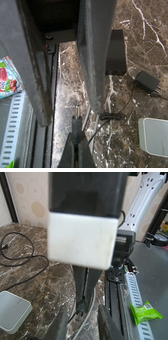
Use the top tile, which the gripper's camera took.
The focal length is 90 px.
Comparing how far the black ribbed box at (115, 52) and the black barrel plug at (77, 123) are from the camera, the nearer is the black barrel plug.
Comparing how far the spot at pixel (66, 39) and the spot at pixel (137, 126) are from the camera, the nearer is the spot at pixel (66, 39).
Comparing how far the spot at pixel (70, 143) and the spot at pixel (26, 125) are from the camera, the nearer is the spot at pixel (70, 143).
